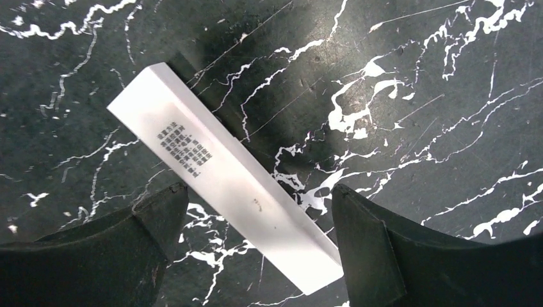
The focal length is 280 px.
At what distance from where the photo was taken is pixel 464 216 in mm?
171

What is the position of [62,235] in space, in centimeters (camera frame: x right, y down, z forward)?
(-6.1, 2.3, 8.0)

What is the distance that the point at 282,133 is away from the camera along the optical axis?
0.502 ft

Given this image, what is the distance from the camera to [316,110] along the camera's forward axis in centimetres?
14.7

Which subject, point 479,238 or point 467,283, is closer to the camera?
point 467,283

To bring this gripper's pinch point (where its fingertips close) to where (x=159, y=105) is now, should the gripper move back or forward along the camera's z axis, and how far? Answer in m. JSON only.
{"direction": "back", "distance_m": 0.026}

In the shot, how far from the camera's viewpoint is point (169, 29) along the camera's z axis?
0.13m

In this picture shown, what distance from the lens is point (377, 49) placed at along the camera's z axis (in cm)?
13.4

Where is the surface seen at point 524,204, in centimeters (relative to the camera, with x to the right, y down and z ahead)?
(15.3, 2.9, 16.6)

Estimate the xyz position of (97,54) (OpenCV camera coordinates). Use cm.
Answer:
(-8.9, -5.2, 13.9)

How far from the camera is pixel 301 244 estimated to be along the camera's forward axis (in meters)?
0.15

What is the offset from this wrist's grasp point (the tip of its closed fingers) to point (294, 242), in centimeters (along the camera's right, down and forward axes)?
(2.0, 3.0, 0.3)

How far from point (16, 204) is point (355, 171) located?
21.6 cm

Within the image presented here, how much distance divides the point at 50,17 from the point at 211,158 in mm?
104

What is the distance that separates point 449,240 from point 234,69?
4.55 inches

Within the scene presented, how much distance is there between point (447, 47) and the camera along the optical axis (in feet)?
0.44

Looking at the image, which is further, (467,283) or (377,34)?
(377,34)

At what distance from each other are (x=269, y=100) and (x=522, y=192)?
160mm

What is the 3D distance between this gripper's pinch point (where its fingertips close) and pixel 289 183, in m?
0.03

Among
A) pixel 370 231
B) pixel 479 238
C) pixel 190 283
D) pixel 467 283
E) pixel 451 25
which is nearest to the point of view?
pixel 467 283

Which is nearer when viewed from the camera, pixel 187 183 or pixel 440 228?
pixel 187 183

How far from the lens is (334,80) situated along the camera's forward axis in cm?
14.1

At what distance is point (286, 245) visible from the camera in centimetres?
15.3

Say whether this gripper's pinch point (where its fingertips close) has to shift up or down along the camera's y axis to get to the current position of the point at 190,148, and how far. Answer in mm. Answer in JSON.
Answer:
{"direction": "up", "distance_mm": 21}

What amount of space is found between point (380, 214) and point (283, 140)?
73 millimetres

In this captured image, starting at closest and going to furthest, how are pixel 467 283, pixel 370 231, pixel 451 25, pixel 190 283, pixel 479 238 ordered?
pixel 467 283, pixel 370 231, pixel 451 25, pixel 479 238, pixel 190 283

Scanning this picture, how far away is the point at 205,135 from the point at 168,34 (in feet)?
0.18
